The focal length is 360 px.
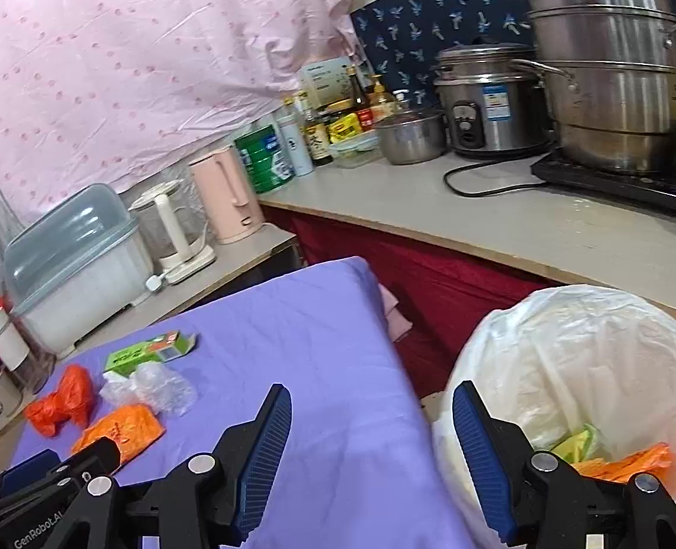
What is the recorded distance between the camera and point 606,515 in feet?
0.167

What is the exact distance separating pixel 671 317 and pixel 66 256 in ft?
3.479

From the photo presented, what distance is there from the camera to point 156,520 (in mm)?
62

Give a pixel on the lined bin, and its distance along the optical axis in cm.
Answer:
[606, 342], 30.1 cm

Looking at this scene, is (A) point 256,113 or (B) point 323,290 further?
(A) point 256,113

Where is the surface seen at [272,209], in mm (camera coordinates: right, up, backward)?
(-184, 181, -1004)

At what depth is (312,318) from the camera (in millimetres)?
486

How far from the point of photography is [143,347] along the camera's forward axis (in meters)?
0.501

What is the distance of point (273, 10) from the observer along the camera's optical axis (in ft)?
3.156

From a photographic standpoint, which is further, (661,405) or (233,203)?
(233,203)

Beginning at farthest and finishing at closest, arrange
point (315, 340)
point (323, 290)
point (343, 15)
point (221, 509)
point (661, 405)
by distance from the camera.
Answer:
point (343, 15)
point (323, 290)
point (315, 340)
point (661, 405)
point (221, 509)

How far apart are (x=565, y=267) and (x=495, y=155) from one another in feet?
1.460

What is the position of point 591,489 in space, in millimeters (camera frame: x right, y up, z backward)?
(58, -50, -59)

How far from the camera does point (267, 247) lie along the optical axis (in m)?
0.840

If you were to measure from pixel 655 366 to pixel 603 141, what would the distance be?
1.111 ft

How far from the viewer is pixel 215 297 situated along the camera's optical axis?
0.775m

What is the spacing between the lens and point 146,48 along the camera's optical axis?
0.790 m

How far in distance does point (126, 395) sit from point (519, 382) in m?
0.467
